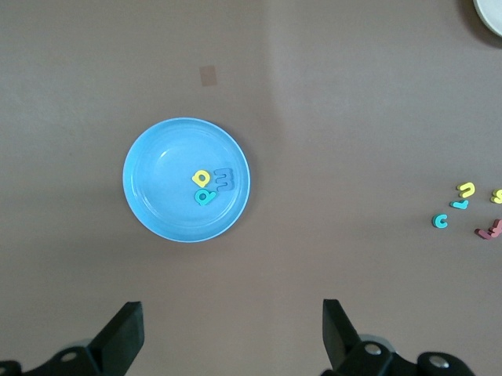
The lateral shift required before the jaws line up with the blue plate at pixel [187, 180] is 3.9 in to the left.
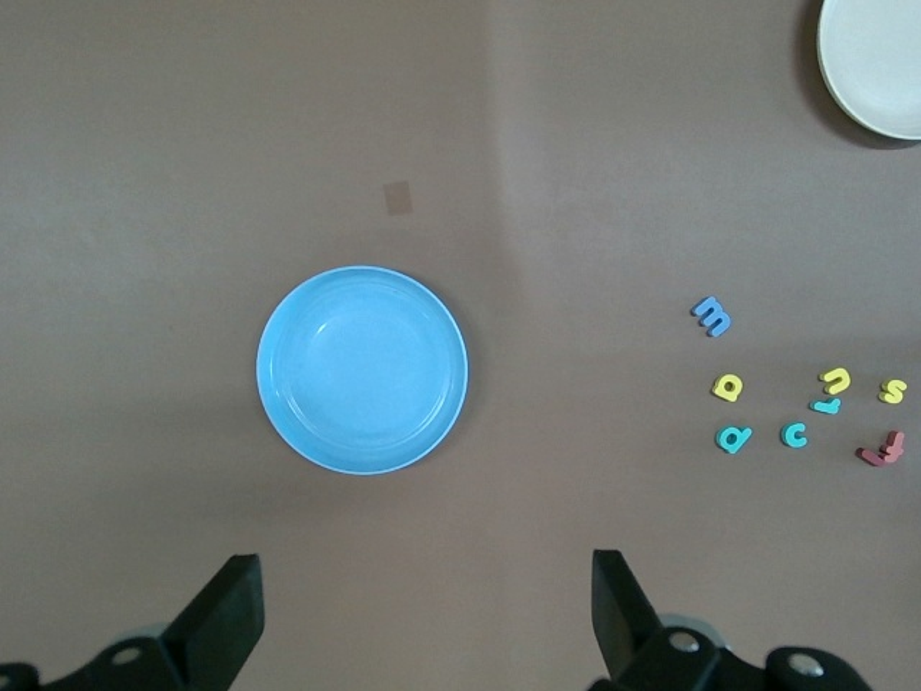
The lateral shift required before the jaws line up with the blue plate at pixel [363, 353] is 3.5 in to the left.
